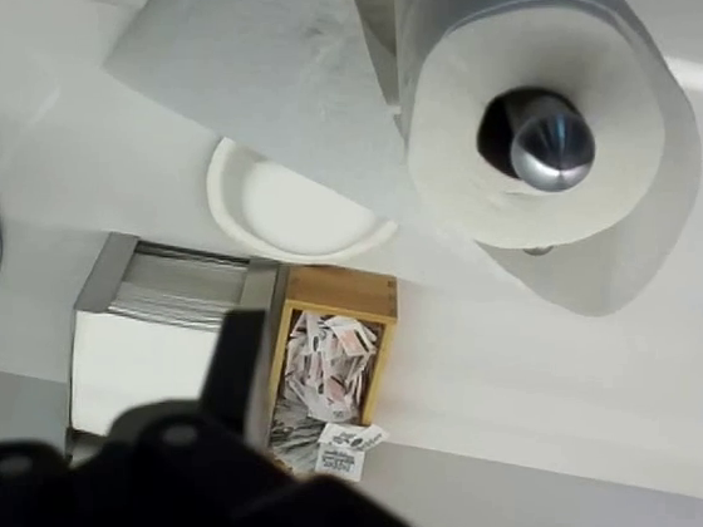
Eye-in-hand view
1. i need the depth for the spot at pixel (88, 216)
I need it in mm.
728
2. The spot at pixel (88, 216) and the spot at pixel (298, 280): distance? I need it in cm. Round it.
17
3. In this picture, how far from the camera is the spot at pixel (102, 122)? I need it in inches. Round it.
27
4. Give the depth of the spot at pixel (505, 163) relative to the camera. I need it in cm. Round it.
37
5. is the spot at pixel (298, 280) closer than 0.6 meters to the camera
Nope
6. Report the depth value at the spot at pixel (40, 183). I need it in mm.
714
